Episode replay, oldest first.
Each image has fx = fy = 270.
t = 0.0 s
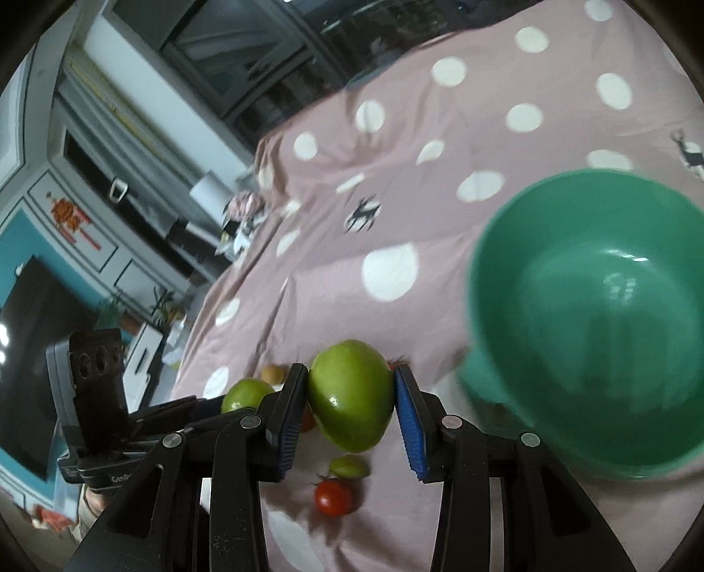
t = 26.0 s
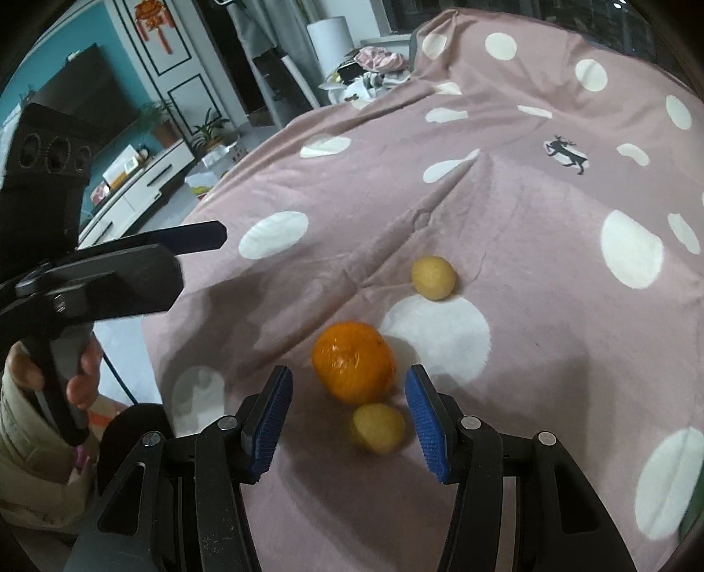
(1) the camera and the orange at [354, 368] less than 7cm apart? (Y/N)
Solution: N.
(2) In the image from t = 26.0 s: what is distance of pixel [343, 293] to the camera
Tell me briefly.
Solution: Around 16cm.
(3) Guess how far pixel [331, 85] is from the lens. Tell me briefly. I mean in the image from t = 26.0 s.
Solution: It's 54cm away.
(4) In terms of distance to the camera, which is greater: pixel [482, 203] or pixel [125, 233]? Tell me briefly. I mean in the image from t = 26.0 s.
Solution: I'd go with pixel [125, 233].
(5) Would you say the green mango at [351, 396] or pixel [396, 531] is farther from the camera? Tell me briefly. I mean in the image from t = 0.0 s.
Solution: Pixel [396, 531], by depth.
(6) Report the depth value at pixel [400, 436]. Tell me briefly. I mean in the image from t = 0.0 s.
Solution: Maybe 19cm.
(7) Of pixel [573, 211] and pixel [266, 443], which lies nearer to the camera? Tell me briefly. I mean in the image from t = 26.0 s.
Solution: It's pixel [266, 443].
